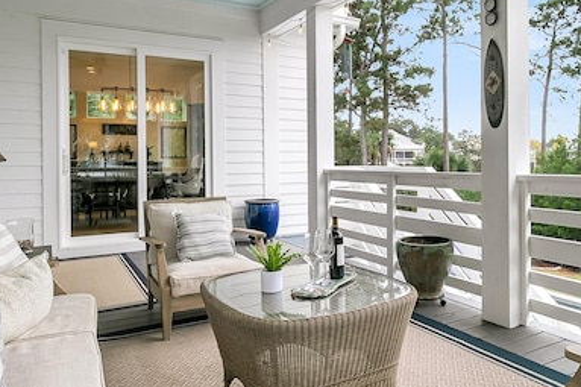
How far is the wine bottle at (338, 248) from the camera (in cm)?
235.2
